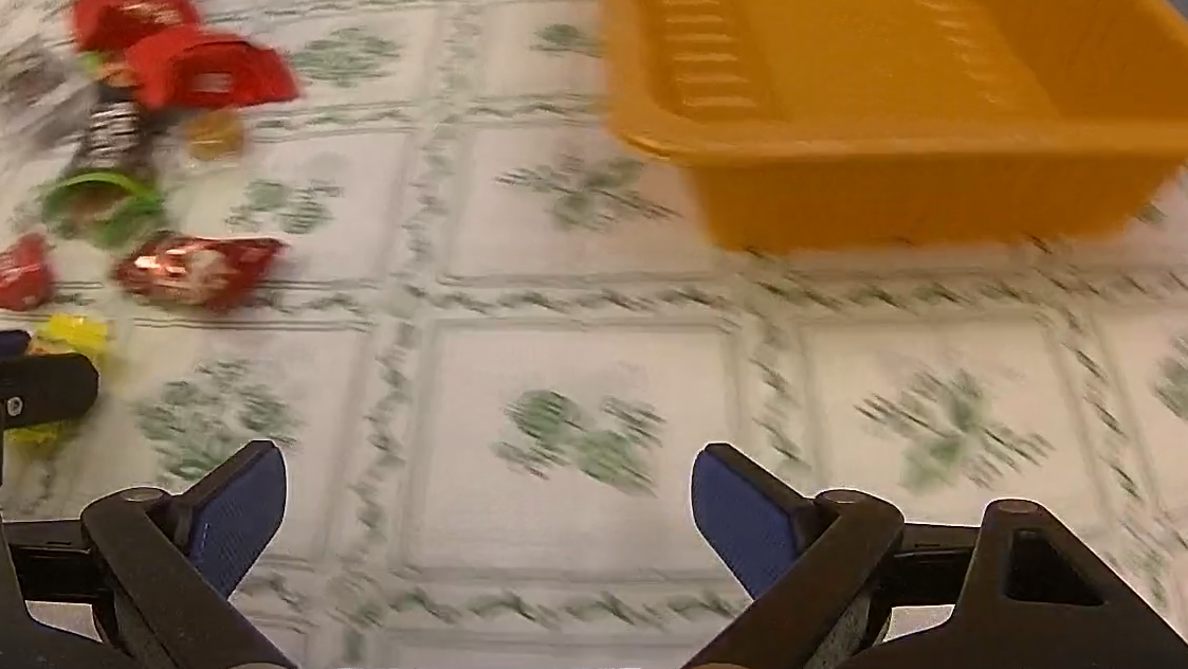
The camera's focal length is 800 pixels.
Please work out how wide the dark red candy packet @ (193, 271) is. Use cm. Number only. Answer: 2.0
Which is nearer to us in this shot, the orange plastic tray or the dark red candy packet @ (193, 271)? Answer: dark red candy packet
